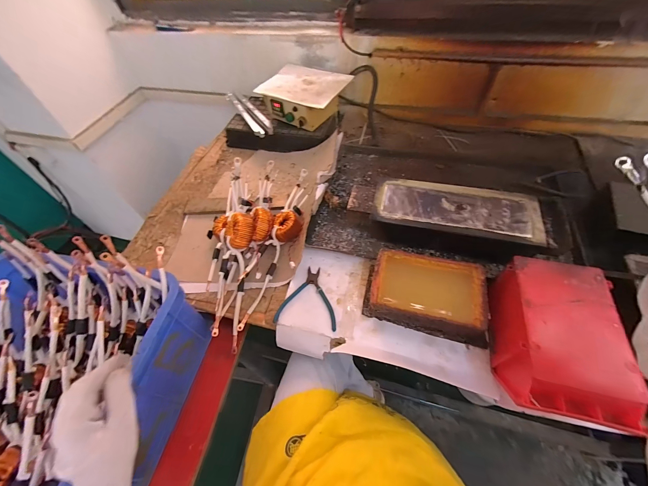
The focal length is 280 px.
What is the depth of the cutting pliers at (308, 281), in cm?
59.2
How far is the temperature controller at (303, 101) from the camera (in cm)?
89.2
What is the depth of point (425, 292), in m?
0.515
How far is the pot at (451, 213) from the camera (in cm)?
63.6
